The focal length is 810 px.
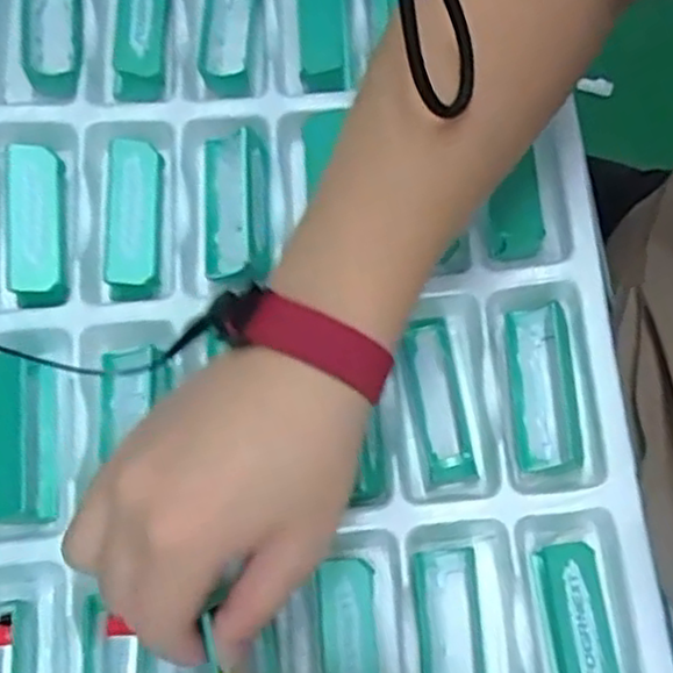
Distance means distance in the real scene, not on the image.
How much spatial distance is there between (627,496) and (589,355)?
71 mm

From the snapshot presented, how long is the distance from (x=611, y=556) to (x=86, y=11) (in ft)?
1.31

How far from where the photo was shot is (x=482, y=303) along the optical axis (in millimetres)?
396

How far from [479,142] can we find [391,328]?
0.269 ft

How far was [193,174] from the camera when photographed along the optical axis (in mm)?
441

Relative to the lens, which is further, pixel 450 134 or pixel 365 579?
pixel 365 579

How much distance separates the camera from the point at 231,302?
0.32m

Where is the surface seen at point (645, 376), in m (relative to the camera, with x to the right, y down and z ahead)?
(0.147, 0.019, 0.373)

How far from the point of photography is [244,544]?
28.6 centimetres

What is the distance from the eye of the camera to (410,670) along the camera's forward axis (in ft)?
1.12

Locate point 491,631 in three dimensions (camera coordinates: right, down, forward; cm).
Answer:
(7.1, 13.5, 35.8)

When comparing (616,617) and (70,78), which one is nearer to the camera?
(616,617)

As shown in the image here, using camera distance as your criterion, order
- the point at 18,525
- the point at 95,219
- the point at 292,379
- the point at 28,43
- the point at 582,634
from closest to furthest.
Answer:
the point at 292,379
the point at 582,634
the point at 18,525
the point at 95,219
the point at 28,43

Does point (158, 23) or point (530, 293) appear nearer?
point (530, 293)

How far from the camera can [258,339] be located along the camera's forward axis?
0.30 metres

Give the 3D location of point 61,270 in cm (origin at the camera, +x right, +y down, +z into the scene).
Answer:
(-13.5, -3.2, 42.2)

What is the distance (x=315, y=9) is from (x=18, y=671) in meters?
0.39

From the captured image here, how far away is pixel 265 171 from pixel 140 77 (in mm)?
89

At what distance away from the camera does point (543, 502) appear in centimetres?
35.8

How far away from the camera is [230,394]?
0.30 meters

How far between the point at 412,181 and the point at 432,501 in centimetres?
14.9

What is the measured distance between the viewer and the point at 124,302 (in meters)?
0.41

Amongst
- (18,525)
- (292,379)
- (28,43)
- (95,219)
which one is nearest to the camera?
(292,379)
